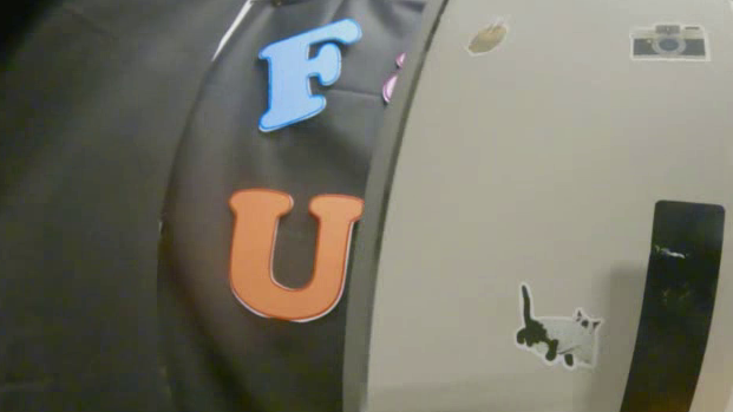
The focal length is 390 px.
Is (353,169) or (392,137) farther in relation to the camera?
(353,169)

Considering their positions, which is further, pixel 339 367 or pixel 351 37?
pixel 351 37

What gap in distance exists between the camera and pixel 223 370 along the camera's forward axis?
2.875 ft

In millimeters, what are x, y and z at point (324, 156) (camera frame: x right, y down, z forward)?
(-111, -139, 937)

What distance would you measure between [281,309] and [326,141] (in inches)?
18.53

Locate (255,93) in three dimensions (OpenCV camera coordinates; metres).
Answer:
(-0.326, -0.346, 0.967)

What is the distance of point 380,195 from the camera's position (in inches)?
13.04

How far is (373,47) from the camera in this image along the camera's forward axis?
3.228 ft

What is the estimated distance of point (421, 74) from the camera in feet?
1.124

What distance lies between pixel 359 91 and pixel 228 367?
0.857m

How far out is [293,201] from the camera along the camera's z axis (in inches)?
36.39

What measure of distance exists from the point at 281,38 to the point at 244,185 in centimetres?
48.8

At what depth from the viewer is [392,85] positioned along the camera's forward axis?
96.4 cm

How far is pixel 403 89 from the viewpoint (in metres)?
0.351

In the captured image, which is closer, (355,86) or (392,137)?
(392,137)

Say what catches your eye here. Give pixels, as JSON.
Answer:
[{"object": "black handle", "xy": [672, 322]}, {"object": "cat sticker", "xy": [558, 332]}]

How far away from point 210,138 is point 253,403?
2.534 ft

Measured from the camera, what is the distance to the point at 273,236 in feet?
3.001
